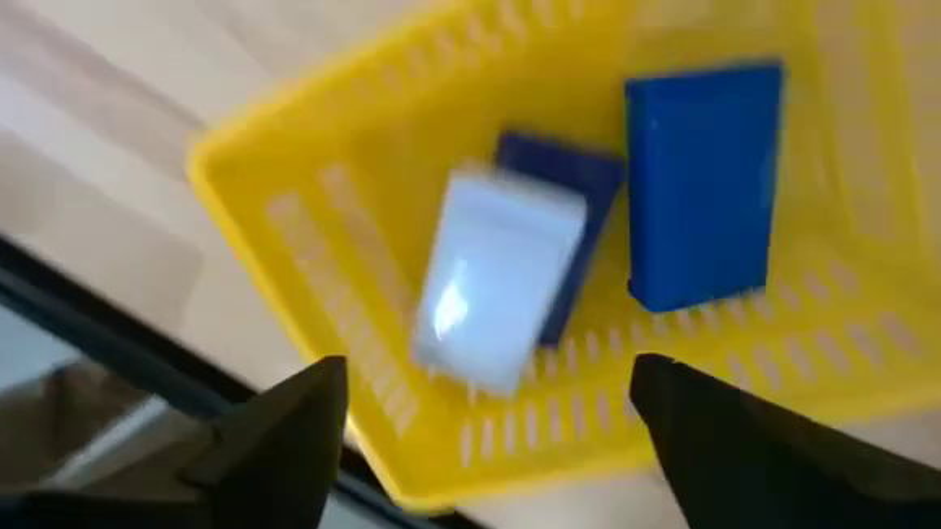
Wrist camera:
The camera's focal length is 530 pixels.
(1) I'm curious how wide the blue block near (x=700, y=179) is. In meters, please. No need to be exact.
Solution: ~0.04 m.
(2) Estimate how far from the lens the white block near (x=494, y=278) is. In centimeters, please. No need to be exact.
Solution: ~13 cm.
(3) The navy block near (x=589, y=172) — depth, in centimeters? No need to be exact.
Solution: ~14 cm.
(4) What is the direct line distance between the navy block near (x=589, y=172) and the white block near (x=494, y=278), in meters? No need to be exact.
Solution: ~0.04 m.
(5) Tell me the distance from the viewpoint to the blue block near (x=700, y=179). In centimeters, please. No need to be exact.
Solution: ~13 cm.
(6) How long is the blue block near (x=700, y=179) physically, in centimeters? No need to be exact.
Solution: ~6 cm.
